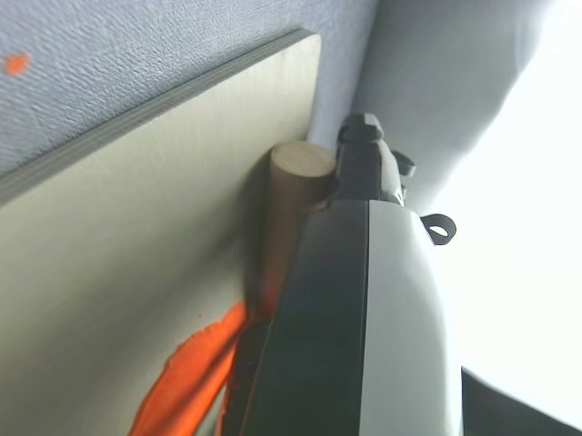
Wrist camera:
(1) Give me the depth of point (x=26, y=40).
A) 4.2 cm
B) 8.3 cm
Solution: A
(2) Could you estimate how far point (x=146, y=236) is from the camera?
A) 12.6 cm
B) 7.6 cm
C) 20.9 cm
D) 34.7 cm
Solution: B
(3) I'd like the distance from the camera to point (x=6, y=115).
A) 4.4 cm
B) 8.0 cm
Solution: A
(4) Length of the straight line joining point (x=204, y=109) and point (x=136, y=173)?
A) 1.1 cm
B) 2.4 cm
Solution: B
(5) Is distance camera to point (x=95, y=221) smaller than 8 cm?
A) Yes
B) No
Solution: A
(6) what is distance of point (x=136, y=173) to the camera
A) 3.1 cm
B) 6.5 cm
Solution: B
